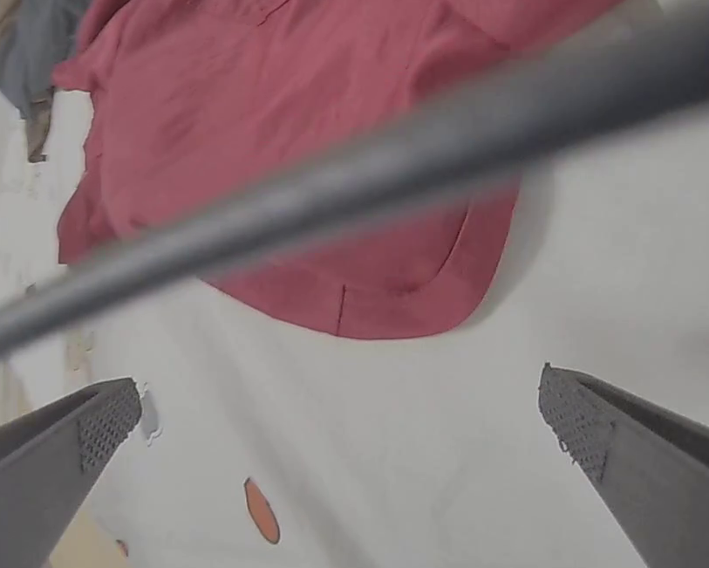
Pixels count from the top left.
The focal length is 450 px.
Operator: From this vantage point, how far off is the spot at pixel (196, 305), in mm? Number only.
Robot: 290
Operator: How much depth separates the spot at pixel (624, 484) from the spot at pixel (525, 509), in mm? Number only.
Robot: 78
Operator: Find how much deeper the spot at pixel (142, 315) is than the spot at pixel (602, 411) in this image. Give it in mm. Number only.
Robot: 265
Operator: In this image, which is closer: the spot at pixel (391, 239) or the spot at pixel (238, 288)?
Robot: spot at pixel (391, 239)
